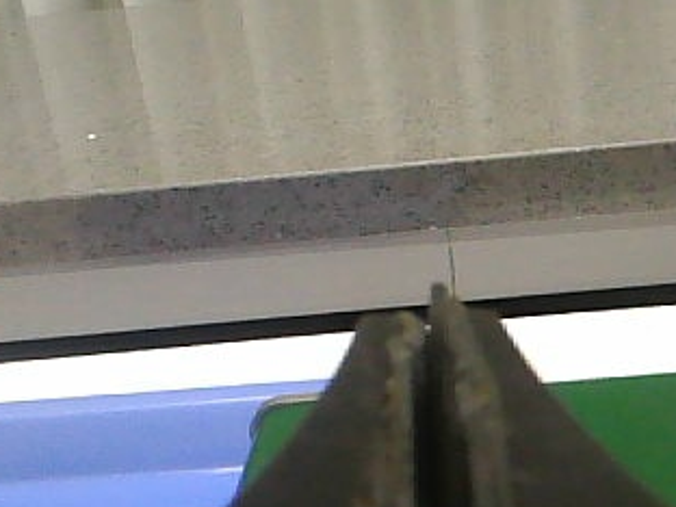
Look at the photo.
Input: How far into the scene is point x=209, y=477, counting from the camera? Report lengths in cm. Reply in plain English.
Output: Point x=209, y=477 appears at a camera distance of 49.2 cm.
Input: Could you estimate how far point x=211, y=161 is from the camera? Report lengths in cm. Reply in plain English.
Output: The camera is separated from point x=211, y=161 by 61.0 cm.
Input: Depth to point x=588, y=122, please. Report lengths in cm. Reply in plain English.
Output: In camera coordinates, point x=588, y=122 has a depth of 58.0 cm.
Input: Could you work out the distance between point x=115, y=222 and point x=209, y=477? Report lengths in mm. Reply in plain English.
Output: The straight-line distance between point x=115, y=222 and point x=209, y=477 is 166 mm.
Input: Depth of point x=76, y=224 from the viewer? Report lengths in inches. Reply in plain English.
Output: The z-distance from the camera to point x=76, y=224 is 23.4 in.
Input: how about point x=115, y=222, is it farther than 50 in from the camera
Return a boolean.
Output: false
